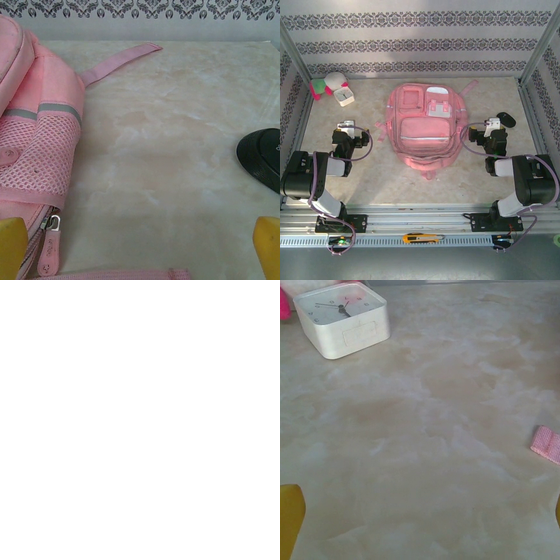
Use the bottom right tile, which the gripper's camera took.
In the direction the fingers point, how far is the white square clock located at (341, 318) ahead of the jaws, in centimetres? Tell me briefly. Something like 20.9 cm.
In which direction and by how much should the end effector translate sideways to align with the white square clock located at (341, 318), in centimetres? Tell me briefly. Roughly 9.2 cm to the left.
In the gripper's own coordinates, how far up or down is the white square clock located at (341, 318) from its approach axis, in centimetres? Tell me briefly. A correction of 3.9 cm up.
